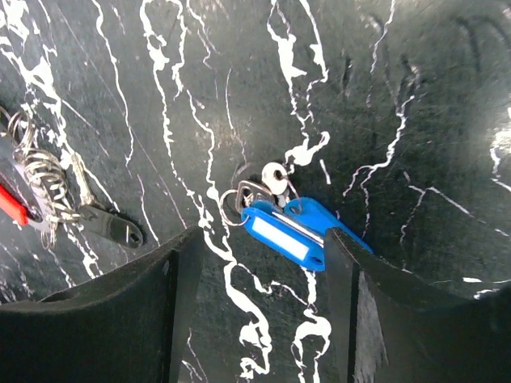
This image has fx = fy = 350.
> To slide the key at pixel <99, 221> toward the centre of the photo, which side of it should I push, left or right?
left
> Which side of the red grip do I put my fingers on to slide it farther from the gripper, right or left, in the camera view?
right
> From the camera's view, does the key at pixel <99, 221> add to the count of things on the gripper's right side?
no
